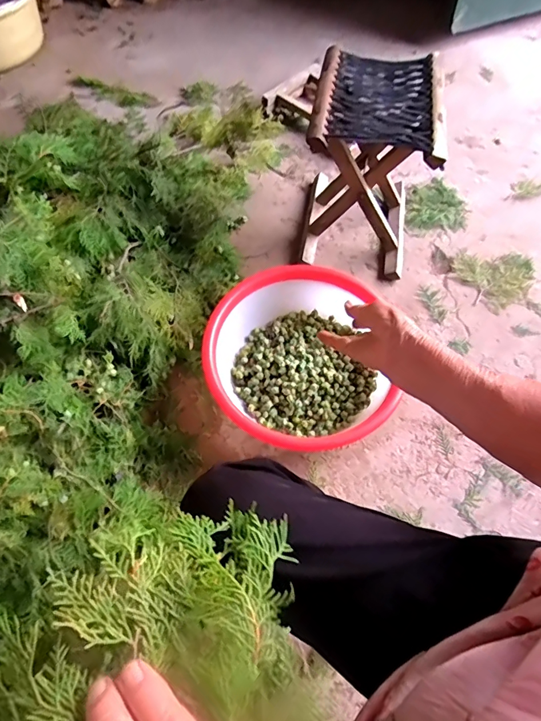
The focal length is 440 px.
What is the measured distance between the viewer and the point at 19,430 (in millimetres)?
660

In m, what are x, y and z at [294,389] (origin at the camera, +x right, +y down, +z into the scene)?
(0.046, 0.055, 0.845)

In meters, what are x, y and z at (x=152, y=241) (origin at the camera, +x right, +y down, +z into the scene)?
(-0.267, -0.270, 1.008)

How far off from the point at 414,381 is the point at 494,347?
61.8cm

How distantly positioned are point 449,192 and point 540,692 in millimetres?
1152

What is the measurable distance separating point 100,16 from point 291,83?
0.78 m

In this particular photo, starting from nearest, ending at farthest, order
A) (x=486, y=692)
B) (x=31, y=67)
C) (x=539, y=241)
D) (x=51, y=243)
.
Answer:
(x=486, y=692) → (x=51, y=243) → (x=539, y=241) → (x=31, y=67)

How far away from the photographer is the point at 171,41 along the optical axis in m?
1.51

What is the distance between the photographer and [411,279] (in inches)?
40.77

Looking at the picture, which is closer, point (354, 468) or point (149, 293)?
point (354, 468)

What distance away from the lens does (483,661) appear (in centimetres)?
28.8

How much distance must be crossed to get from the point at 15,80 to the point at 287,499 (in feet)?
5.38

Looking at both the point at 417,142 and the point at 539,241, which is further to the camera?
the point at 539,241

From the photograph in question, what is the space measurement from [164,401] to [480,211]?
2.947ft

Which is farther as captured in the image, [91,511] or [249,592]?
[91,511]

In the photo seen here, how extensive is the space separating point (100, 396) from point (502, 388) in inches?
25.96

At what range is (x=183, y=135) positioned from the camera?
1214mm

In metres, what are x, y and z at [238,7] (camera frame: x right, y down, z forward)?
(-0.113, -1.263, 1.584)

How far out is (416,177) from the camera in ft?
3.95

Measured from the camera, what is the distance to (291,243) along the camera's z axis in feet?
3.48

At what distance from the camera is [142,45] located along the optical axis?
4.854 ft

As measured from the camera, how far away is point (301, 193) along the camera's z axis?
1177 mm

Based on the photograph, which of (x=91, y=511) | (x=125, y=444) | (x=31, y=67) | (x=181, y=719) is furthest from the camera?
(x=31, y=67)
